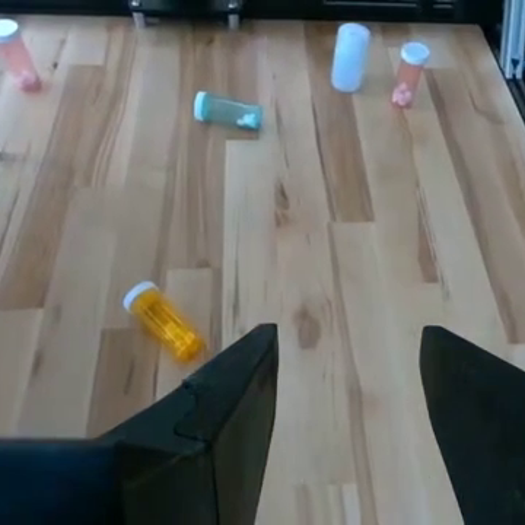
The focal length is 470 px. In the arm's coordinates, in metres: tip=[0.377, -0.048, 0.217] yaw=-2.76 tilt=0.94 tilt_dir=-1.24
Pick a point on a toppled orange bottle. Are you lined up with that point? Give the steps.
Toppled orange bottle: at (164, 321)
Spot straight below the gripper: (308, 494)
Gap right in the picture ≈ -0.104 m
Gap up in the picture ≈ 0.109 m
Picture right, in the arm's axes = (cos(yaw), sin(yaw)) = (cos(-2.76), sin(-2.76)) = (-0.928, -0.372)
Picture up, in the arm's axes = (-sin(yaw), cos(yaw)) = (0.372, -0.928)
Move = gap right · picture right + gap up · picture up = -0.104 · (-0.928, -0.372) + 0.109 · (0.372, -0.928) = (0.137, -0.062) m
Goal = tip + move = (0.377, -0.048) + (0.137, -0.062) = (0.514, -0.110) m
Length of the move = √(0.137² + (-0.062)²) = 0.150 m
Lined up (within 0.02 m)? 0.150 ≥ 0.02, so no
